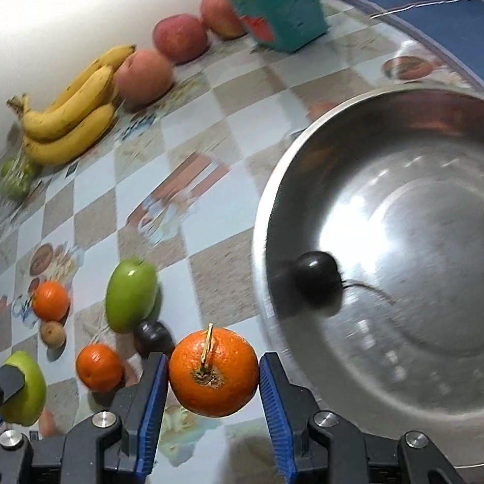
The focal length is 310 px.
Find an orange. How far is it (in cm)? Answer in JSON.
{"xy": [218, 389], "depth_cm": 11.0}
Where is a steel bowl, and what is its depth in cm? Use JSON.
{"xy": [391, 205], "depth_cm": 17.1}
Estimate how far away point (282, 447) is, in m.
0.074
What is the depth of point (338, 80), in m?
0.218
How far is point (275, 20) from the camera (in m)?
0.224
